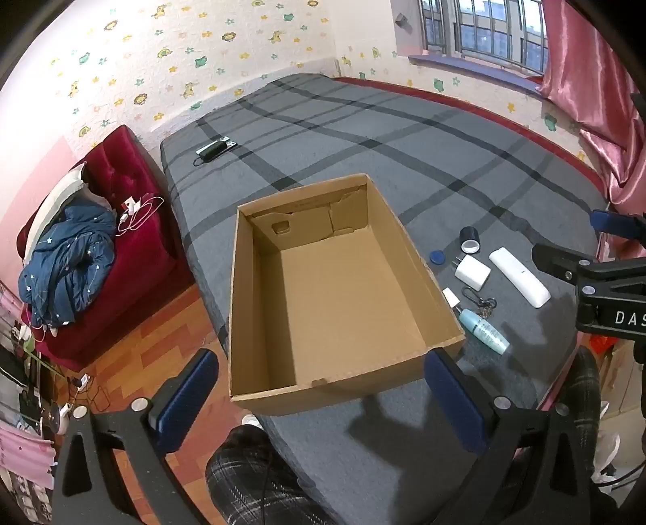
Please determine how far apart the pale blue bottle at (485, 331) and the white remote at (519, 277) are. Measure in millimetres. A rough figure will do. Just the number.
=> 135
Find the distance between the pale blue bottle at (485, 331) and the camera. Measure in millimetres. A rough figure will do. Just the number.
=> 273
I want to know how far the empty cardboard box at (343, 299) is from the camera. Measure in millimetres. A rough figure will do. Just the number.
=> 370
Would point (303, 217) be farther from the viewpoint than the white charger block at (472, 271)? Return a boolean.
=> True
